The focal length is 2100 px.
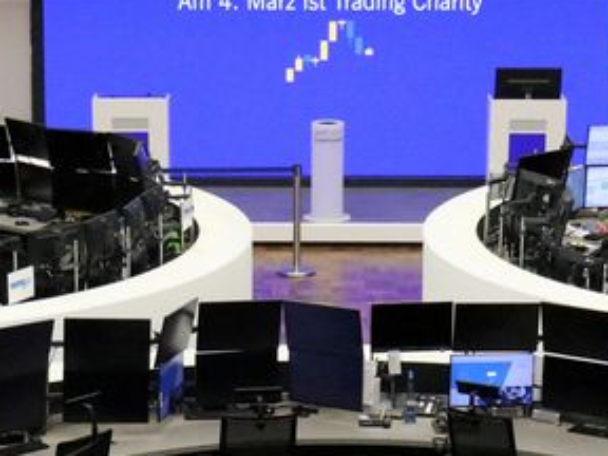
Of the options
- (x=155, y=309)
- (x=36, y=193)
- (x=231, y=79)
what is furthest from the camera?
(x=231, y=79)

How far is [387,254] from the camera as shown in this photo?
619 inches

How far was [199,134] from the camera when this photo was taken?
16.6m

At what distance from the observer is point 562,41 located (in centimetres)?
1636

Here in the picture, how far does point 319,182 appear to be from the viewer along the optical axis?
1584 centimetres

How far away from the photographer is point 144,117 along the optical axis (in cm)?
1473

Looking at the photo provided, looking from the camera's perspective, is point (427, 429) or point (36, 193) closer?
point (427, 429)

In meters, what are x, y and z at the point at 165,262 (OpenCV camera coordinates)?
(-0.79, 0.20, 12.04)

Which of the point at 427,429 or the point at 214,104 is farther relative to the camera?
the point at 214,104

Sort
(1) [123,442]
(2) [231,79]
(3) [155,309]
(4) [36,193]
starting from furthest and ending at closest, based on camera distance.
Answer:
(2) [231,79]
(4) [36,193]
(3) [155,309]
(1) [123,442]

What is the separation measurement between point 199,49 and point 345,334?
722 centimetres

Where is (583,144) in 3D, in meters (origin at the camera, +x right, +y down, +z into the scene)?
(2.10, -0.63, 15.77)

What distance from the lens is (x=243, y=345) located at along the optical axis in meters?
9.64

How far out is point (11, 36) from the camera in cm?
1622

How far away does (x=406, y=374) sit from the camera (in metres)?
9.80

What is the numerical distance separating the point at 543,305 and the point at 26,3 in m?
7.59

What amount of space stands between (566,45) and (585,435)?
7.31m

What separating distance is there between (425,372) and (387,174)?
23.2 feet

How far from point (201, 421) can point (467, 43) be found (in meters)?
7.48

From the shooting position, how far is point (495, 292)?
1121 centimetres

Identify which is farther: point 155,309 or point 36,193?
point 36,193

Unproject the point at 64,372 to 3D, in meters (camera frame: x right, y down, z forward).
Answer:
(-1.07, 0.65, 9.43)

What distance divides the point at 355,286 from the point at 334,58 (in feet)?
8.10
